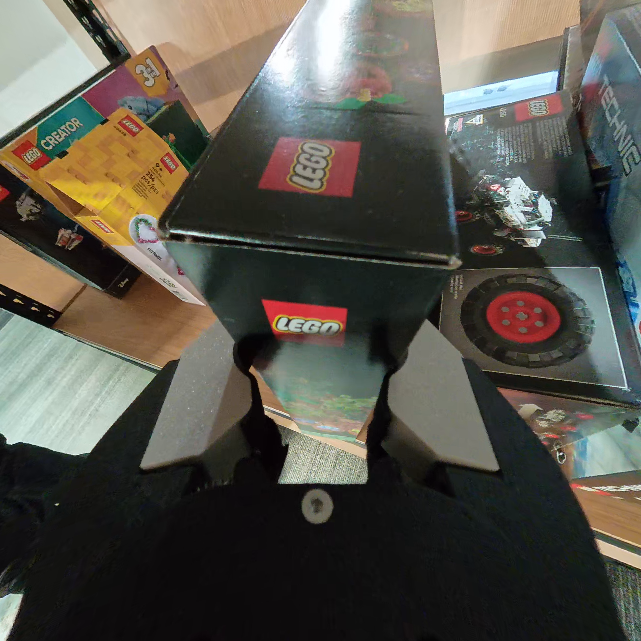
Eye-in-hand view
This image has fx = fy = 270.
the yellow box at (x=104, y=180) vs point (x=467, y=336) closest:
Point (x=467, y=336)
distance between the black truck-picture box at (x=527, y=242) and the wooden shelf at (x=132, y=329):
22.9 in
distance from camera to the black truck-picture box at (x=527, y=242):
6.2 in
camera proximity point (x=103, y=363) vs the long black toy box at (x=312, y=215):
The long black toy box at (x=312, y=215)
the wooden shelf at (x=132, y=329) depth:
19.5 in
greater camera distance (point (x=55, y=353), point (x=414, y=147)):
Point (x=55, y=353)
3D dist the yellow box at (x=104, y=180) to the long black toy box at (x=312, y=215):
15.5 in
lens-to-point (x=79, y=355) distance:
66.8 in
